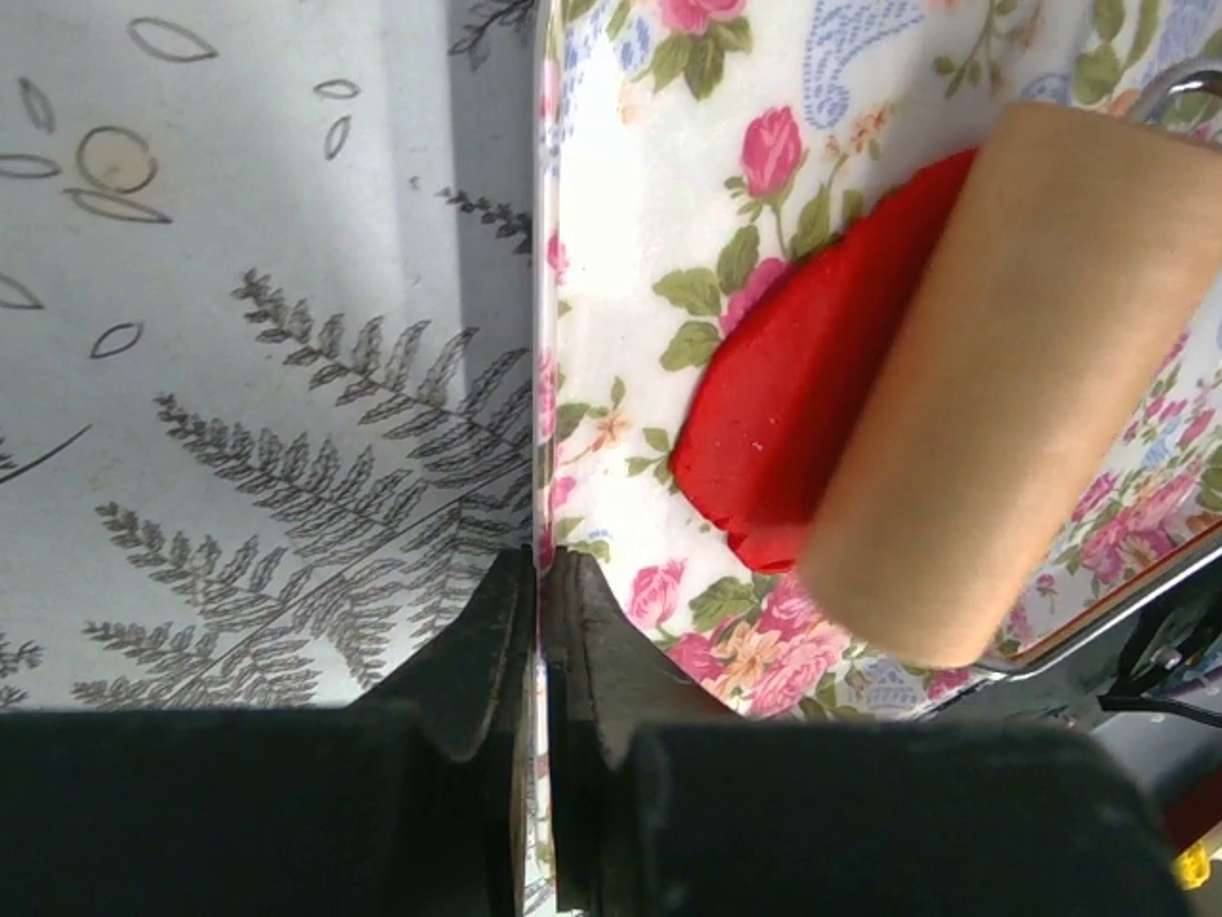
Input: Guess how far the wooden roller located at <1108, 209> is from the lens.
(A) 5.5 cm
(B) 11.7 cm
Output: (B) 11.7 cm
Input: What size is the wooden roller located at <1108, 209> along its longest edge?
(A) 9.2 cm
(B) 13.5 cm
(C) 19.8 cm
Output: (A) 9.2 cm
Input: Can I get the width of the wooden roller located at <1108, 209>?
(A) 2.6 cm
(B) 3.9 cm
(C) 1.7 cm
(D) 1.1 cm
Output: (B) 3.9 cm
